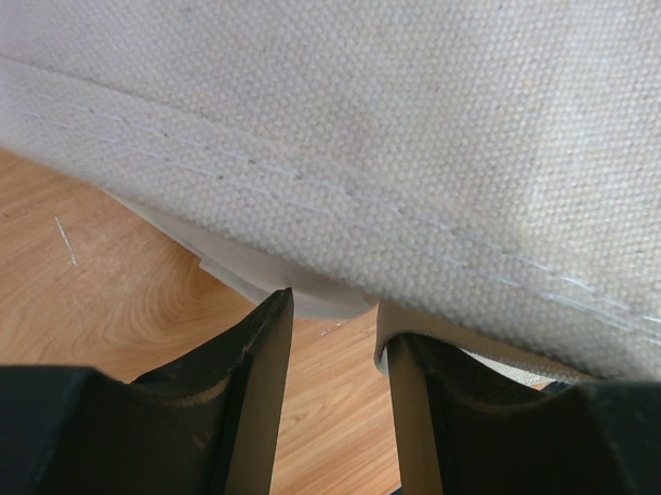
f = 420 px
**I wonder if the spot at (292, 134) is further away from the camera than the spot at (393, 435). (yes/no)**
no

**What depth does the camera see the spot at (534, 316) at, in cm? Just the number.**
6.8

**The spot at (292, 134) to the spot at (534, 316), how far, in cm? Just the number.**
5.2

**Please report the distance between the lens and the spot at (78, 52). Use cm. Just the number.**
8.1

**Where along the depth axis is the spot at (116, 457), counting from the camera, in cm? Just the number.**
4.1

